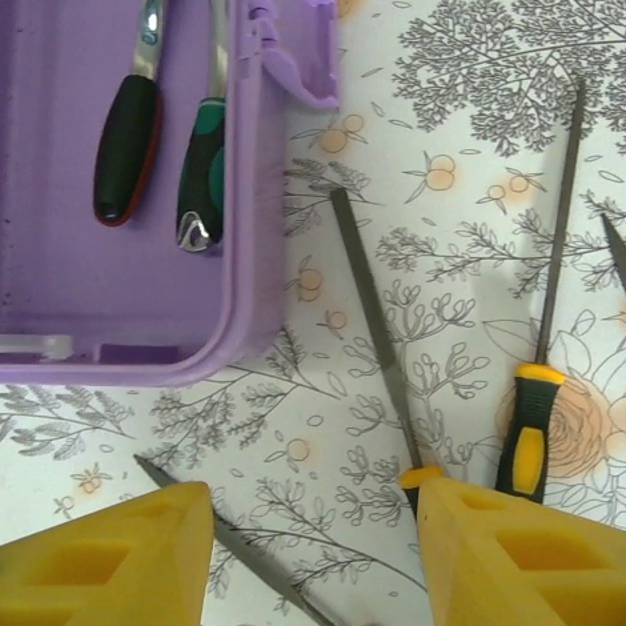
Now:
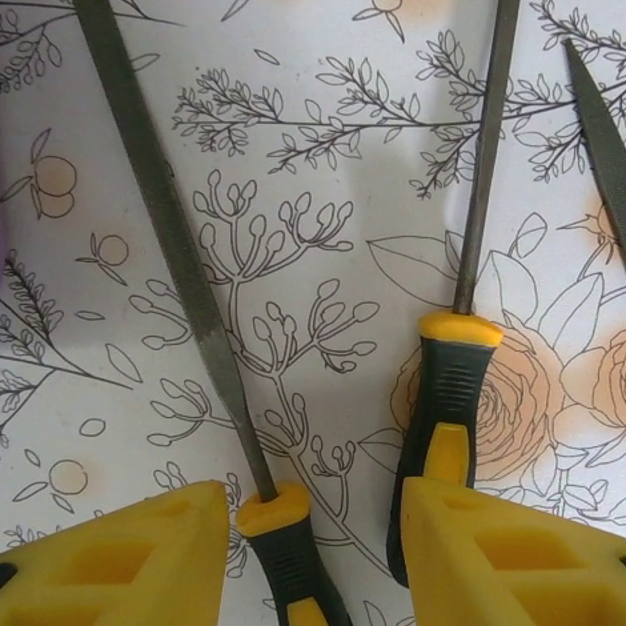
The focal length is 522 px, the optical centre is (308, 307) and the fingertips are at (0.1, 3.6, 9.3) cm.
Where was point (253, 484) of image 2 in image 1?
[409, 462]
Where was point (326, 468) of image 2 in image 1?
[454, 458]
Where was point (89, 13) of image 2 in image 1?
[337, 199]
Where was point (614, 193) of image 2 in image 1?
out of view
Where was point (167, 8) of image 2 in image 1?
[376, 197]
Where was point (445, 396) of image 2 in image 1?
[528, 412]
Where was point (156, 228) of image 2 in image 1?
[363, 308]
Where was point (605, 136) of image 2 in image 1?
out of view
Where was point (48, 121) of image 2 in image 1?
[310, 251]
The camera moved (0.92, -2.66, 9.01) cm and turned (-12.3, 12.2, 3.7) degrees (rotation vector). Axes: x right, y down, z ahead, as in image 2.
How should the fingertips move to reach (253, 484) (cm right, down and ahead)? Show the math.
Same point in image 1: (409, 462)
Lens distortion: small
Without the rotation = (409, 462) rotated by (12.3, -12.2, -3.7) degrees = (300, 341)
Disparity in y = 341 − 484 = -143 px
Pixels from centre = 341 − 307 = 34 px
Depth = (focal length × move down − pixels from centre × move ahead) ÷ disparity = (522 × (-2.66) − 34 × 9.01) ÷ (-143) = (-1388.52 − 306.34) ÷ (-143) = -1694.86 ÷ (-143) = 11.9 cm
Right of the camera = (x − centre x) × depth ÷ focal length = (253 − 308) × 11.9 ÷ 522 = -1.3 cm
Down from the camera = (y − centre y) × depth ÷ focal length = (484 − 307) × 11.9 ÷ 522 = 4.0 cm
From the fingertips = (right, down, depth) − fingertips = (-1.3, 4.0, 11.9) − (0.1, 3.6, 9.3) = (-1.4, 0.4, 2.6) cm
Between the fingers? no
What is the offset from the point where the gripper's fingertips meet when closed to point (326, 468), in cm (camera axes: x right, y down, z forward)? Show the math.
Same point in image 1: (454, 458)
Lens distortion: small
Without the rotation = (454, 458) rotated by (12.3, -12.2, -3.7) degrees = (341, 333)
Disparity in y = 333 − 468 = -135 px
Pixels from centre = 333 − 307 = 26 px
Depth = (focal length × move down − pixels from centre × move ahead) ÷ disparity = (522 × (-2.66) − 26 × 9.01) ÷ (-135) = (-1388.52 − 234.26) ÷ (-135) = -1622.78 ÷ (-135) = 12.0 cm
Right of the camera = (x − centre x) × depth ÷ focal length = (326 − 308) × 12.0 ÷ 522 = 0.4 cm
Down from the camera = (y − centre y) × depth ÷ focal length = (468 − 307) × 12.0 ÷ 522 = 3.7 cm
From the fingertips = (right, down, depth) − fingertips = (0.4, 3.7, 12.0) − (0.1, 3.6, 9.3) = (0.3, 0.1, 2.7) cm
Between the fingers? no
